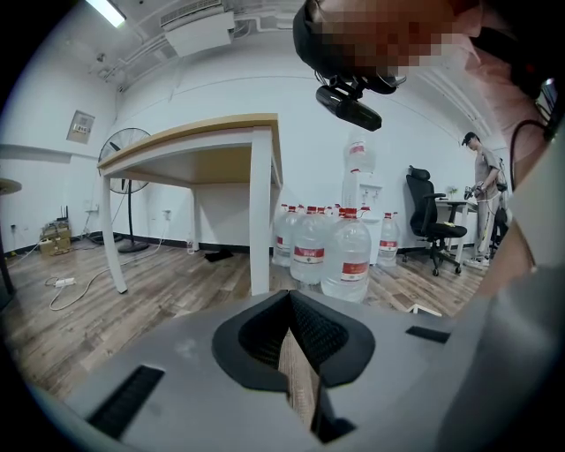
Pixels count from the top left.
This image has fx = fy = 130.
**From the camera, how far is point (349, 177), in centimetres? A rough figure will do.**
120

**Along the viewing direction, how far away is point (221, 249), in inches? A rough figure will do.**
55

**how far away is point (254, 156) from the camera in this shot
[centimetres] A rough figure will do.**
34

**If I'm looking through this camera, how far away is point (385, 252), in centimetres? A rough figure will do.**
114

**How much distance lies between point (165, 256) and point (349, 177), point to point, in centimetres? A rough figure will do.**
201

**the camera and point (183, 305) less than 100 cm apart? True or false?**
True.

